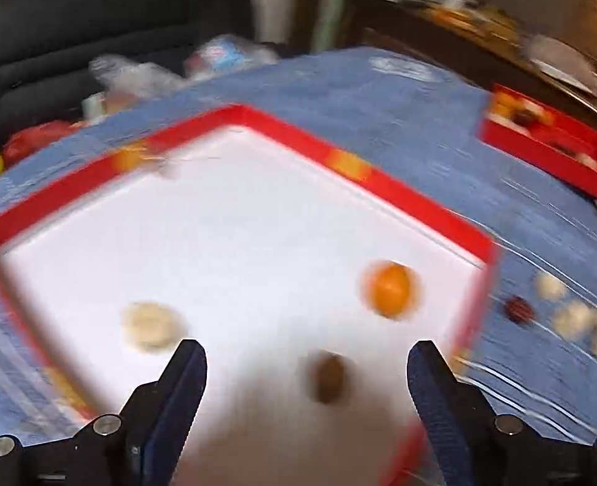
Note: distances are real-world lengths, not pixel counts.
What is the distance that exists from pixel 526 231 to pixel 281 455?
0.316 metres

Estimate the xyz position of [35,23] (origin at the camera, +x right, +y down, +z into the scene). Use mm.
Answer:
(-694, -584, 714)

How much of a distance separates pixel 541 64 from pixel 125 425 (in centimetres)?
104.1

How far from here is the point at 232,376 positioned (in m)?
0.182

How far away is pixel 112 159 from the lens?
25.2 cm

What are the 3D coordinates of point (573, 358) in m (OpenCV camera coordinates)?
(0.214, 0.089, 0.234)

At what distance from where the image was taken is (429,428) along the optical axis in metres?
0.089

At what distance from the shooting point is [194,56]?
95.9 cm

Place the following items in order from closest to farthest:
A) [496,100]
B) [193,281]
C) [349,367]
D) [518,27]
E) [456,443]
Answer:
1. [456,443]
2. [349,367]
3. [193,281]
4. [496,100]
5. [518,27]

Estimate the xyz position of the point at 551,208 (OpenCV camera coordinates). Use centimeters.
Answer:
(31.0, -4.3, 39.6)

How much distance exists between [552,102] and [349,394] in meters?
0.860

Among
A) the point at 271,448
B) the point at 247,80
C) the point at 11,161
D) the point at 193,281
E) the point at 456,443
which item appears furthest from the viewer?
the point at 11,161

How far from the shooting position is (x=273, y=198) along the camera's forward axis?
0.290 metres

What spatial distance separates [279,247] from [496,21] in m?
1.028

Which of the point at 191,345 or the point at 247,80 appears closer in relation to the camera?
the point at 191,345

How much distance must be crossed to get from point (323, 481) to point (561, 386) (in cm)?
18.8

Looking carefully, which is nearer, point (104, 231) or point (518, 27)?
point (104, 231)

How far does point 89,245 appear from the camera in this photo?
22.2cm

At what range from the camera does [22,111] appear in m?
0.756

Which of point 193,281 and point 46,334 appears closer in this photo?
point 46,334

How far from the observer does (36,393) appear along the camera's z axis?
0.149 metres

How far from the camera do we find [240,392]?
0.177m

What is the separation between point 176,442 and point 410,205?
0.853 ft
